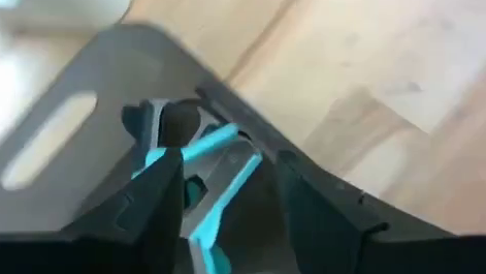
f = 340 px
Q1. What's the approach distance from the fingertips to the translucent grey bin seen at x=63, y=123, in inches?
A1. 4.5 in

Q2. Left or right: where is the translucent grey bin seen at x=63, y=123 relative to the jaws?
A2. left

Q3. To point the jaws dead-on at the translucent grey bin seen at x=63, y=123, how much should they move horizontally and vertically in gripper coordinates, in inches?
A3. 4.1 in to the left; 1.3 in down

